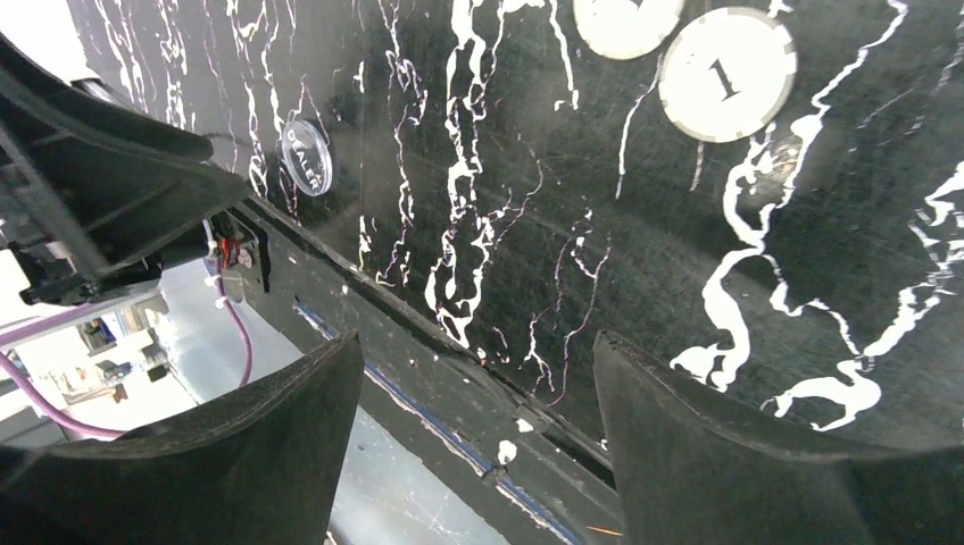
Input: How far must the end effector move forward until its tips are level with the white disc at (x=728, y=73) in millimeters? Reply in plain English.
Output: Looking down the gripper's axis, the fingertips are behind the white disc at (x=728, y=73) by 65 millimetres.
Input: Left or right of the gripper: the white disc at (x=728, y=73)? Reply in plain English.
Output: With respect to the fingers, the white disc at (x=728, y=73) is located on the right.
